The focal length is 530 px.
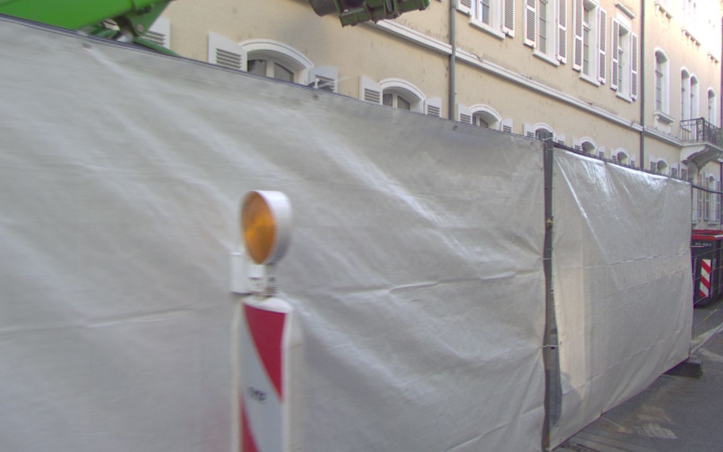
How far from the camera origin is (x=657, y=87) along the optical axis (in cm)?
2019

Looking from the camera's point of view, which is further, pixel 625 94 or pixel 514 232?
pixel 625 94

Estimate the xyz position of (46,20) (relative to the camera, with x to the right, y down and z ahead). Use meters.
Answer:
(-0.73, -0.46, 1.18)

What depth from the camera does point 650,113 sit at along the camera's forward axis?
1956cm

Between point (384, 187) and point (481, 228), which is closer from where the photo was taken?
point (384, 187)

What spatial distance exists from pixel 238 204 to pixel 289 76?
0.42 m

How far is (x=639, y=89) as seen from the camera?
18663 mm

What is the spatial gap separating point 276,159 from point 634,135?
764 inches

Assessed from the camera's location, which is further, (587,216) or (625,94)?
(625,94)

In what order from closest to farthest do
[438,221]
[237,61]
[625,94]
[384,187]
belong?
1. [237,61]
2. [384,187]
3. [438,221]
4. [625,94]

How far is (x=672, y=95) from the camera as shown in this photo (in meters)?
21.5

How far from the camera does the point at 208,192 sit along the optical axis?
1.37 meters

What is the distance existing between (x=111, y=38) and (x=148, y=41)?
9cm

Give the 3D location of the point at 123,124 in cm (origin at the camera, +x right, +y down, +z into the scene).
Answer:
(-57, -24, 123)

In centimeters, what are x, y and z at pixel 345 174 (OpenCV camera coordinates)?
(-6, -16, 173)

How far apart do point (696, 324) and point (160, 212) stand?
9.24 metres

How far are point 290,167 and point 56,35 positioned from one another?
2.21ft

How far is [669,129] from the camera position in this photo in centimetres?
2101

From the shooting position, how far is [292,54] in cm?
172

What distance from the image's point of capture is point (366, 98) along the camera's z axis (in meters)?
2.06

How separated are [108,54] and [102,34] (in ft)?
0.40

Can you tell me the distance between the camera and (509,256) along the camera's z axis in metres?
2.77

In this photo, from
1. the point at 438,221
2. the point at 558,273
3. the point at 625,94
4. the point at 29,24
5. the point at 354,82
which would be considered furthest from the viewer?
the point at 625,94
